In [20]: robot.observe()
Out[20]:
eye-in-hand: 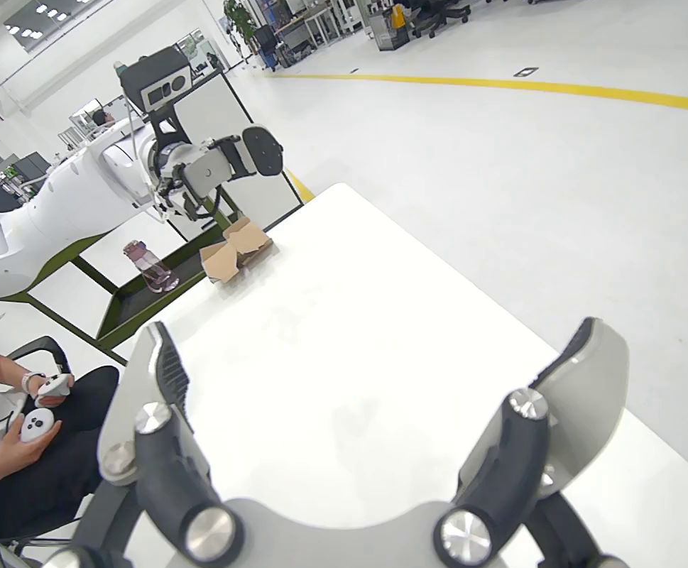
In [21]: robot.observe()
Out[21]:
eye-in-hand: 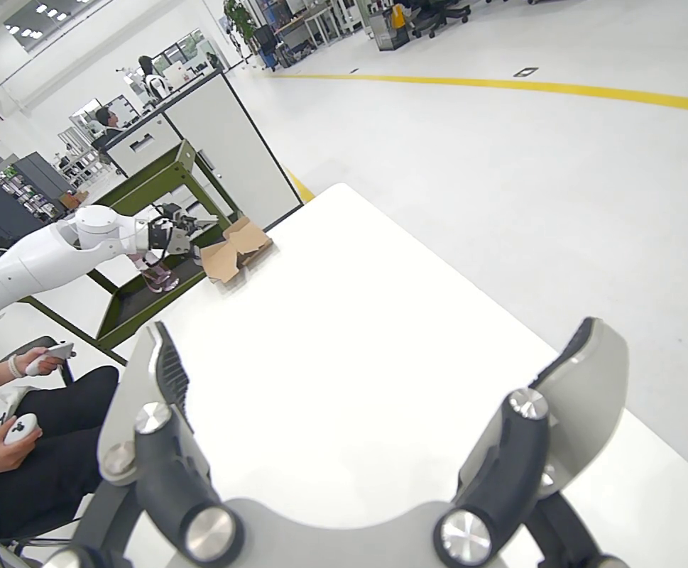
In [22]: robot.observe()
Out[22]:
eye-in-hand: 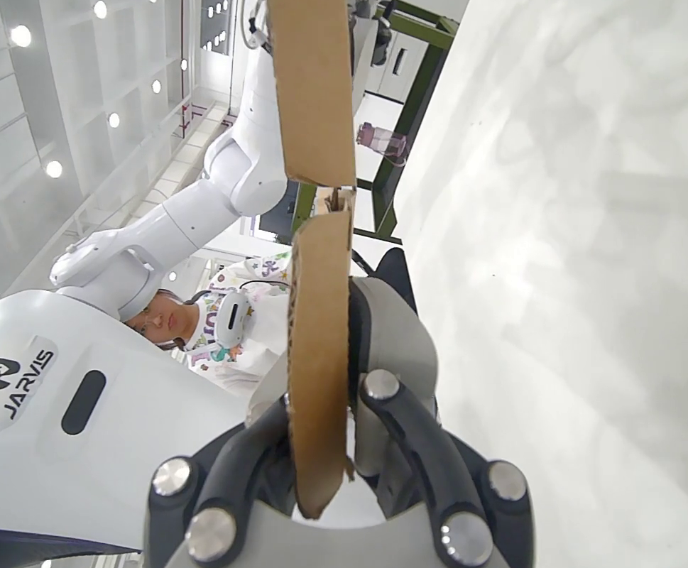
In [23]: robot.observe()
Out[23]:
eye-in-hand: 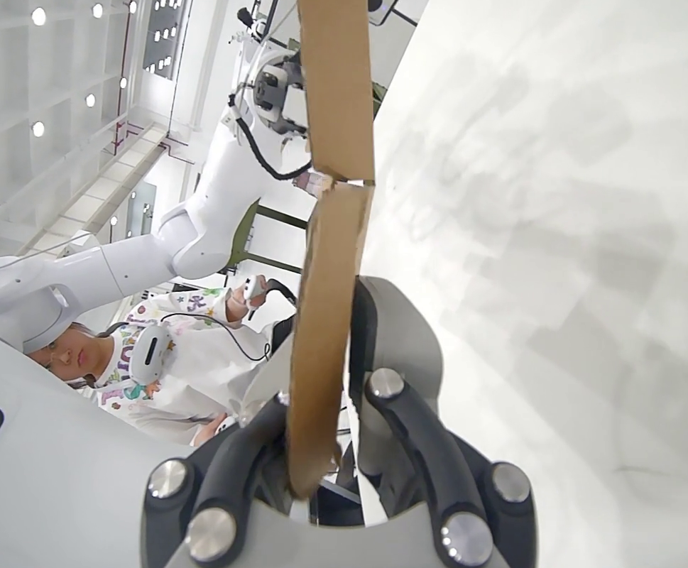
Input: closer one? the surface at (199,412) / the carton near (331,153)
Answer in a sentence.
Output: The carton near (331,153) is nearer the lens.
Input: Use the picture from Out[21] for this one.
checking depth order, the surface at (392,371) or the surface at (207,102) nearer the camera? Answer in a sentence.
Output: The surface at (392,371) is the nearer one.
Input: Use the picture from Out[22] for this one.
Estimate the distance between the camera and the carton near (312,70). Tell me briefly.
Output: 0.08 meters, roughly.
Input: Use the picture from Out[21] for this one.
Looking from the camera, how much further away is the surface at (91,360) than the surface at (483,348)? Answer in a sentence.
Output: The surface at (91,360) sits 1.60 meters further back.
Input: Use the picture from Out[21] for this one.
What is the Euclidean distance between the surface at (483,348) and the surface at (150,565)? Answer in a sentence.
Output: It's about 0.46 meters.
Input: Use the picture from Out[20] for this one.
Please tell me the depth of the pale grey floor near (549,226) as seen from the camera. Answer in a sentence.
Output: The pale grey floor near (549,226) sits about 1.19 meters away.
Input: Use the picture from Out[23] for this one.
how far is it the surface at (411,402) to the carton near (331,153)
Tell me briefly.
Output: Roughly 0.07 meters.
